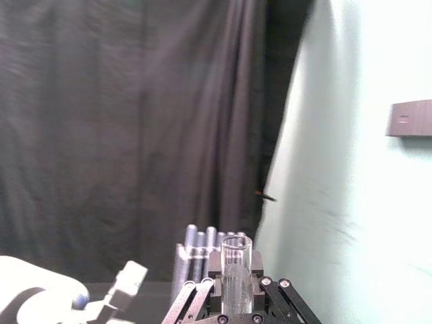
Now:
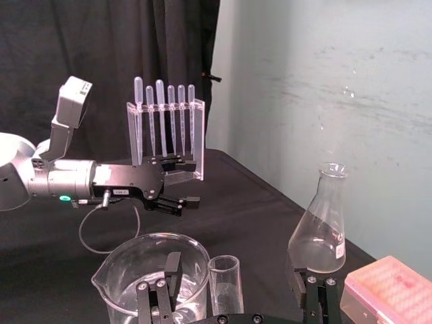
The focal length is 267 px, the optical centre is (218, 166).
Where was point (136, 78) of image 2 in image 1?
[190, 226]
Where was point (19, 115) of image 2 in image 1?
[90, 210]
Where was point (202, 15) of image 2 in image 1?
[263, 143]
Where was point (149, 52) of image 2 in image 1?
[210, 174]
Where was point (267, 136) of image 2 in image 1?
[318, 269]
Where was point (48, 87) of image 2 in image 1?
[119, 190]
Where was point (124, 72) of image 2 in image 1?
[185, 185]
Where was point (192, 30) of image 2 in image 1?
[251, 163]
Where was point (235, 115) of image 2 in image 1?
[285, 235]
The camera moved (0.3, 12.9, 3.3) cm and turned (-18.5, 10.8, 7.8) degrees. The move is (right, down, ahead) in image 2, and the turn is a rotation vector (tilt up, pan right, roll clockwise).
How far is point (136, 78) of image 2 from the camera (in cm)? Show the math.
Same point in image 1: (190, 226)
Lens distortion: small
Corrected for the turn = (190, 226) rotated by (18.5, -10.8, -7.8) degrees = (141, 146)
Parallax in y = 146 - 78 = 68 px
Pixels from centre = 146 - 166 = -20 px
Depth = (focal length · move down - pixels from centre · move ahead) / parallax = (267 · 12.9 - (-20) · 3.3) / 68 = (3444.3 - (-66)) / 68 = 3510.3 / 68 = 51.6 cm
